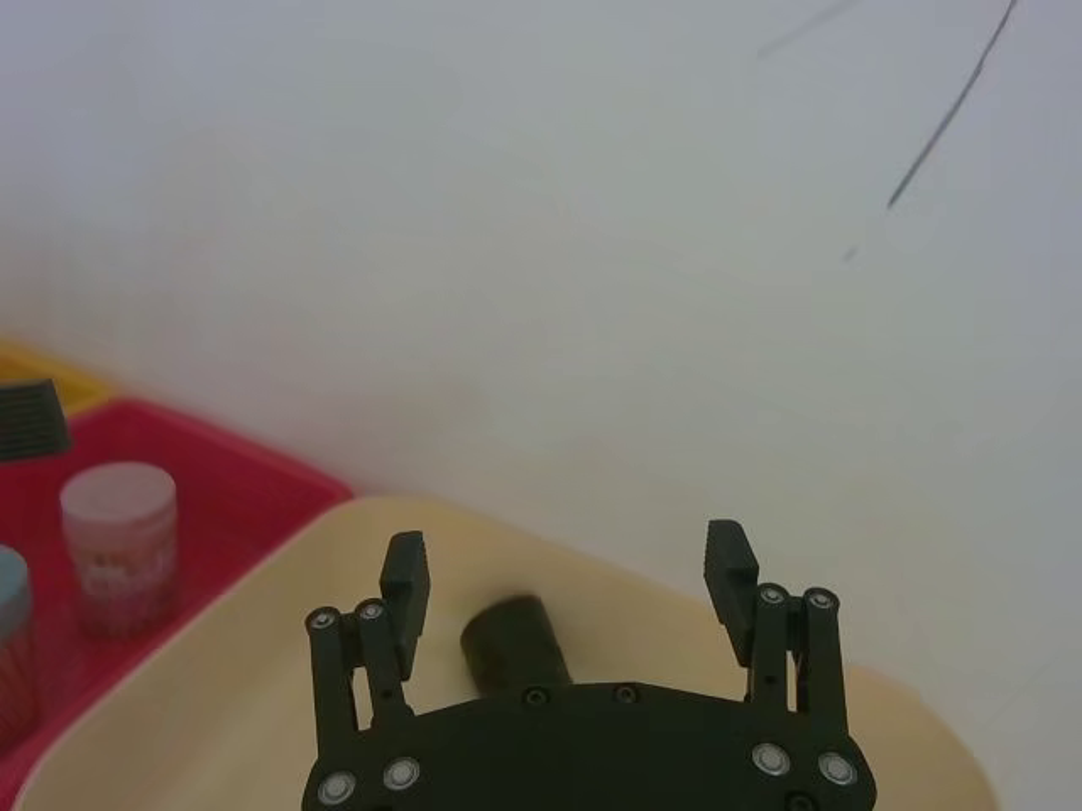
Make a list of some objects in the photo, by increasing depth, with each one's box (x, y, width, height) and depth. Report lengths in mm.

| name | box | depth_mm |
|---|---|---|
| yellow tray | [15, 498, 981, 313] | 311 |
| pink plastic jar | [61, 463, 115, 174] | 313 |
| red tray | [0, 400, 352, 409] | 413 |
| yellow tray | [0, 340, 112, 76] | 425 |

